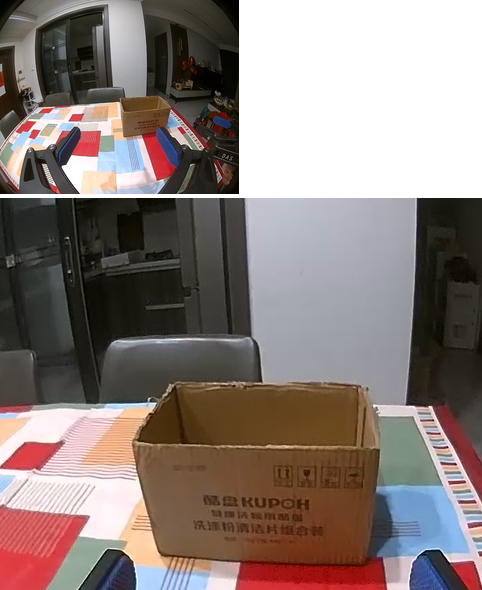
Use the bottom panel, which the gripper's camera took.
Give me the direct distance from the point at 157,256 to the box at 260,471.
3.56 m.

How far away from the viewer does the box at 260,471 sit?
0.38 m.

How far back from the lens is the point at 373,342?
1.49 m.

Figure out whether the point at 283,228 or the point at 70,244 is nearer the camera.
The point at 283,228.

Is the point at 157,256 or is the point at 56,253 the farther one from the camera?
The point at 157,256.

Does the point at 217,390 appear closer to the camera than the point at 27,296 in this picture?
Yes.

